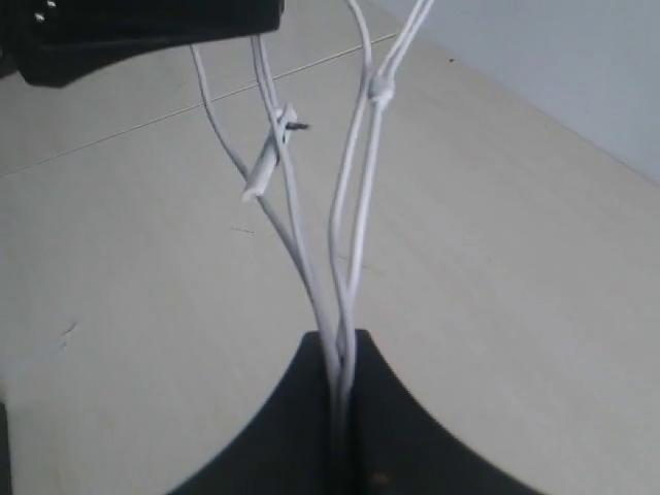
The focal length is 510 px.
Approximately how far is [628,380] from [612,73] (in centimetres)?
33.2

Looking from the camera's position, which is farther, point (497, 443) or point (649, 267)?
point (649, 267)

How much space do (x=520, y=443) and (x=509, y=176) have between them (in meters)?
0.313

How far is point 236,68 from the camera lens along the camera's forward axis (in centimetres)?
81.4

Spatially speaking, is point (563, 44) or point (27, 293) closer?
point (27, 293)

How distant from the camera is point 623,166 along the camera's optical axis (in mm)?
605

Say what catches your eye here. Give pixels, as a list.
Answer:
- white earphone cable (381, 95)

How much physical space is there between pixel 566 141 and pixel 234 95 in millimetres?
465

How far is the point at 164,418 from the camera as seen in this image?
0.441 m

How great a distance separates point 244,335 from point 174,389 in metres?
0.077

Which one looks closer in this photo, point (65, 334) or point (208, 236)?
point (65, 334)

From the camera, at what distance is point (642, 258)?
518 millimetres

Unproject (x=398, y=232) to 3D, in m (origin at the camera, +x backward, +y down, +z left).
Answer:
(-0.563, 0.006, -0.078)

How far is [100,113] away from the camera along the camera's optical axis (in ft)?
2.483

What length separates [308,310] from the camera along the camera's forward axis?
0.504 meters

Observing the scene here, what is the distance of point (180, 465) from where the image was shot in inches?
16.32

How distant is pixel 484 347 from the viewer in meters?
0.466

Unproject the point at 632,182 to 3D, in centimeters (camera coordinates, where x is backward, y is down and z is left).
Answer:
(-58.9, -5.2, -34.9)
